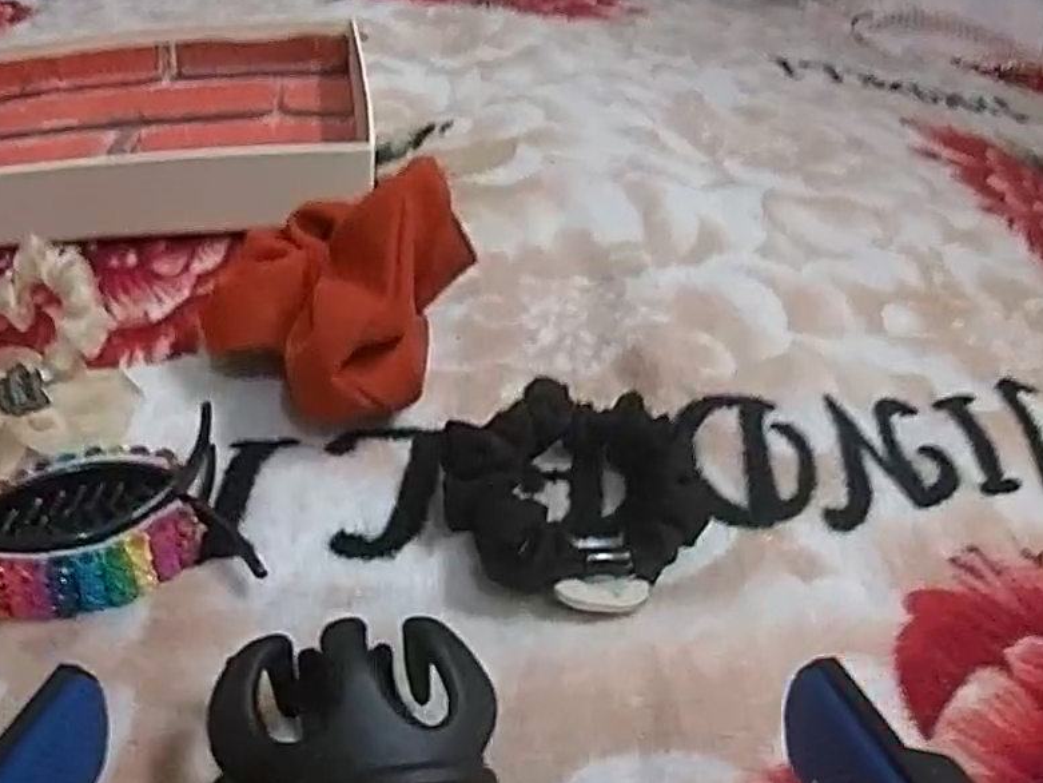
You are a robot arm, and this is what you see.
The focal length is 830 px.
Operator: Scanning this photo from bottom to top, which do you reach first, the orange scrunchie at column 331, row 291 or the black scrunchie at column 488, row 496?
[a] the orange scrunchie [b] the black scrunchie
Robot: [b] the black scrunchie
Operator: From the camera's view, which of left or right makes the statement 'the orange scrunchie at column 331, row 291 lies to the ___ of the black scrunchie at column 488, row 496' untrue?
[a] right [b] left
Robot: [a] right
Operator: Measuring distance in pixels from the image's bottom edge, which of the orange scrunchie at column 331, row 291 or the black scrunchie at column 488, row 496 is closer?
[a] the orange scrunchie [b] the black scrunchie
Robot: [b] the black scrunchie
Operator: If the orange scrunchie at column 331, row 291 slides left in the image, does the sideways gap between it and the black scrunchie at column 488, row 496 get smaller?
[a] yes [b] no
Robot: [b] no
